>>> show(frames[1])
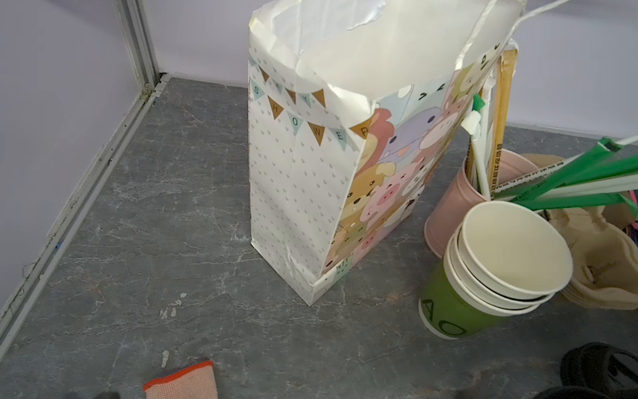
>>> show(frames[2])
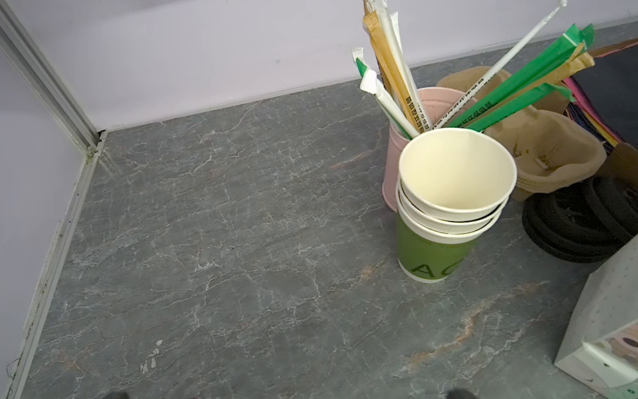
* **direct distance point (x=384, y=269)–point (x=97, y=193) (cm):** 46.5
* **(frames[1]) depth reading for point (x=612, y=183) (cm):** 32.2
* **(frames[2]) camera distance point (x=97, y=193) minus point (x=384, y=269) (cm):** 11.3
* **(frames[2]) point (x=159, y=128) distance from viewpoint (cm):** 60.1
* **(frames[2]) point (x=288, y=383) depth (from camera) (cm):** 32.6
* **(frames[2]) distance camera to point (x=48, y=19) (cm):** 49.6
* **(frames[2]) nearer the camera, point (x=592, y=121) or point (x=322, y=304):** point (x=322, y=304)
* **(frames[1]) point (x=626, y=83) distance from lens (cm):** 64.8
